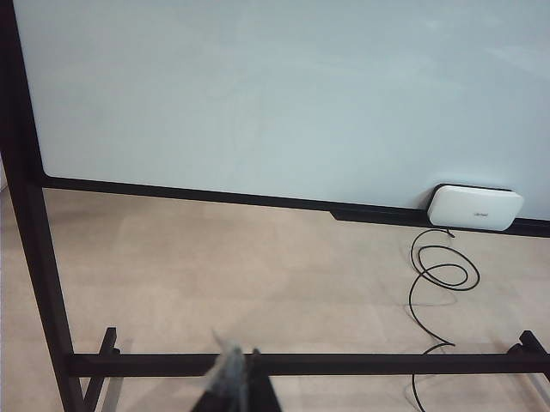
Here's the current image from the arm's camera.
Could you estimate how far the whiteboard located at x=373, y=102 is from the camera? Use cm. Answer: 47.7 centimeters
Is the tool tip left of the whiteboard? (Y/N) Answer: Y
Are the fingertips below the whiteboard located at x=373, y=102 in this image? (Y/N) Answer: Y
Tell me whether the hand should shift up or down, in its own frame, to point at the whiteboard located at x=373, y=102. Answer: down
